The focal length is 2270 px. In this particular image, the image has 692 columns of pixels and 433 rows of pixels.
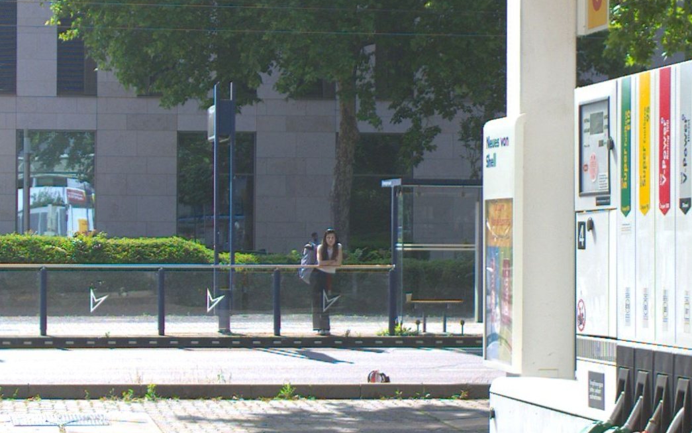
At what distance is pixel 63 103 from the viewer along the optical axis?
70.4 metres

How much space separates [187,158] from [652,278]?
214ft

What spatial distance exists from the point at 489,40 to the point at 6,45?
19935 millimetres

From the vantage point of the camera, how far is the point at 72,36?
70448mm

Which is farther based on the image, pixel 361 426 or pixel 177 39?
pixel 177 39

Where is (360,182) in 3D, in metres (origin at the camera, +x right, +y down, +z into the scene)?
(0.38, -0.88, 59.69)

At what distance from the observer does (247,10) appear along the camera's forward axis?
57.5 m

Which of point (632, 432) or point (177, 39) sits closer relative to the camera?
point (632, 432)

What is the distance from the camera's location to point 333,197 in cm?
7150

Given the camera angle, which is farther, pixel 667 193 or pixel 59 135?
pixel 59 135

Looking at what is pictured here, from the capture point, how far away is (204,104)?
70935 mm

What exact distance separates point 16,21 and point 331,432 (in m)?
53.9

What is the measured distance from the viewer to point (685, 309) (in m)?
5.75

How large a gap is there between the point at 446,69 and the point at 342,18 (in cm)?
684

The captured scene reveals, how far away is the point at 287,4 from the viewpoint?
55773mm

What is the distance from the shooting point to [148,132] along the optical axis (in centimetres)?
7074

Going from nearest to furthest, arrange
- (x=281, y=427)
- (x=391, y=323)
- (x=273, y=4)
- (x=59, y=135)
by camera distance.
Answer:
(x=281, y=427), (x=391, y=323), (x=273, y=4), (x=59, y=135)

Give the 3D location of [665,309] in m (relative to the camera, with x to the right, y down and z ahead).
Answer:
(0.82, 0.24, 5.88)

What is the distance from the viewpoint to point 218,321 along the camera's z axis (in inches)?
1460

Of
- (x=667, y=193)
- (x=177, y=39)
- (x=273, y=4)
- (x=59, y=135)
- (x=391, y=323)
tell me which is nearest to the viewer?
(x=667, y=193)

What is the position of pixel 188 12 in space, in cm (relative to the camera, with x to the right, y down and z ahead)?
(-389, -501, 5612)

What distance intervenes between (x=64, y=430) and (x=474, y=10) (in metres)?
38.9

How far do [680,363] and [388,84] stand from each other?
5202cm
